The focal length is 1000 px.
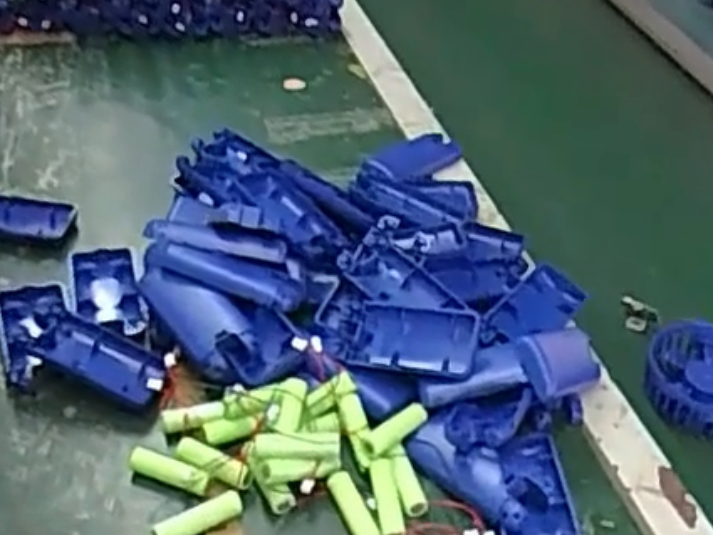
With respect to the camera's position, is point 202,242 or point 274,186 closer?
point 202,242

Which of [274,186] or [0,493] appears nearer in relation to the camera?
[0,493]

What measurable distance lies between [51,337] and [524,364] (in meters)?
0.303

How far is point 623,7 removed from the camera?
125.5 cm

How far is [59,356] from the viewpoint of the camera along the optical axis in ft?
2.130

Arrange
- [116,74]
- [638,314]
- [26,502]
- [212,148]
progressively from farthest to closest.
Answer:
[116,74] → [212,148] → [638,314] → [26,502]

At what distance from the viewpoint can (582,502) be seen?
60.6cm

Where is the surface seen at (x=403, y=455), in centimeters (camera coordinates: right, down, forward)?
(2.9, 11.4, 61.1)

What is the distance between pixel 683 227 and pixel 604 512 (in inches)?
21.18

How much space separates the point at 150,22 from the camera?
40.39 inches

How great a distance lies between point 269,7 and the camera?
1055 millimetres

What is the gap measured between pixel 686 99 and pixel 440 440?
71.9 cm

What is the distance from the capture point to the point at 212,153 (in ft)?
2.887

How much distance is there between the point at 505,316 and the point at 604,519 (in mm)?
160

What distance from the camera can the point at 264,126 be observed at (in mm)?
924

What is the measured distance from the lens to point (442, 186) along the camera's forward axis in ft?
2.766

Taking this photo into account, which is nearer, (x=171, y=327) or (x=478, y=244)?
(x=171, y=327)

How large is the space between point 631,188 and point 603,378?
51.3 centimetres

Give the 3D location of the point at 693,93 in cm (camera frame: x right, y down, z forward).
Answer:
(40.7, -21.1, 116.3)

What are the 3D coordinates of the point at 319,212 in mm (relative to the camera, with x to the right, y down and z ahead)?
(-27, -42, 767)

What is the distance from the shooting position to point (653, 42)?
4.026 feet

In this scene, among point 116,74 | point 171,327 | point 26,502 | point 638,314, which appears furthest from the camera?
point 116,74

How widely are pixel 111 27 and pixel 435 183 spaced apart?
1.291ft
